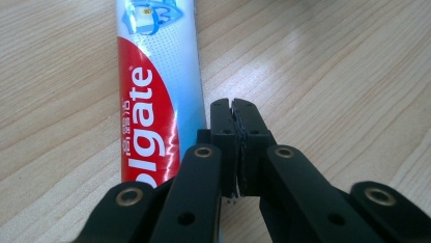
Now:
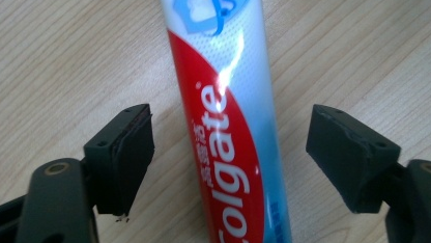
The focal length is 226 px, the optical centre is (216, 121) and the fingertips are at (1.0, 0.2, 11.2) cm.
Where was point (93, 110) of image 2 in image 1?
[38, 108]
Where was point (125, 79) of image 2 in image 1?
[77, 83]
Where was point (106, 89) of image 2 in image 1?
[56, 91]
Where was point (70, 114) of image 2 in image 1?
[12, 112]
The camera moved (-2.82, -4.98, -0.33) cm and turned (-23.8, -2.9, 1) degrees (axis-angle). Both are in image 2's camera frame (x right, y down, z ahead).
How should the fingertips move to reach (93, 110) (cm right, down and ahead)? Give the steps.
Same point in image 1: (38, 108)
Lens distortion: small
Corrected for the turn = (38, 108) rotated by (23.8, 2.9, -1) degrees = (36, 12)
Disparity in y = 12 - 110 = -98 px
Pixels from centre = 12 - 121 = -109 px
Depth = (focal length · move down - pixels from centre · move ahead) / disparity = (226 · (-4.98) - (-109) · (-0.33)) / (-98) = (-1125.48 - 35.97) / (-98) = -1161.45 / (-98) = 11.9 cm
Right of the camera = (x - centre x) · depth / focal length = (93 - 216) · 11.9 / 226 = -6.5 cm
Down from the camera = (y - centre y) · depth / focal length = (110 - 121) · 11.9 / 226 = -0.6 cm
From the fingertips = (right, down, depth) - fingertips = (-6.5, -0.6, 11.9) - (1.0, 0.2, 11.2) = (-7.5, -0.8, 0.7) cm
If I closed now, would that point be between the fingertips? no
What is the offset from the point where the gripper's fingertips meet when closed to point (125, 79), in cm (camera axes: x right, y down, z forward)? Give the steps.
Same point in image 1: (77, 83)
Lens distortion: small
Corrected for the turn = (77, 83) rotated by (23.8, 2.9, -1) degrees = (69, -21)
Disparity in y = -21 - 79 = -100 px
Pixels from centre = -21 - 121 = -142 px
Depth = (focal length · move down - pixels from centre · move ahead) / disparity = (226 · (-4.98) - (-142) · (-0.33)) / (-100) = (-1125.48 - 46.86) / (-100) = -1172.34 / (-100) = 11.7 cm
Right of the camera = (x - centre x) · depth / focal length = (125 - 216) · 11.7 / 226 = -4.7 cm
Down from the camera = (y - centre y) · depth / focal length = (79 - 121) · 11.7 / 226 = -2.2 cm
From the fingertips = (right, down, depth) - fingertips = (-4.7, -2.2, 11.7) - (1.0, 0.2, 11.2) = (-5.7, -2.4, 0.5) cm
If I closed now, would that point be between the fingertips? no
